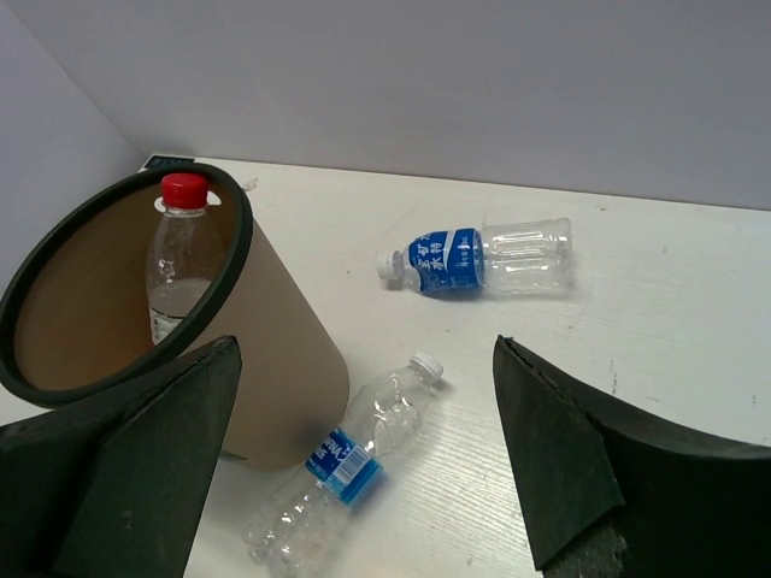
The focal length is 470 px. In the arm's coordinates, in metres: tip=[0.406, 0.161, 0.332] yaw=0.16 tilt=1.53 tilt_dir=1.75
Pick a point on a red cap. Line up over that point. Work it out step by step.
Red cap: at (183, 189)
Going straight down, the gripper lands at: (481, 531)
Gap right in the picture ≈ -0.164 m
Gap up in the picture ≈ 0.189 m
Picture right, in the arm's axes = (cos(yaw), sin(yaw)) = (cos(0.16), sin(0.16)) = (0.987, 0.159)
Picture up, in the arm's axes = (-sin(yaw), cos(yaw)) = (-0.159, 0.987)
Move = gap right × picture right + gap up × picture up = -0.164 × (0.987, 0.159) + 0.189 × (-0.159, 0.987) = (-0.192, 0.160) m
Goal = tip + move = (0.406, 0.161) + (-0.192, 0.160) = (0.214, 0.321) m
Distance to move = √((-0.192)² + 0.160²) = 0.250 m
Already lined up (within 0.02 m)? 0.250 ≥ 0.02, so no
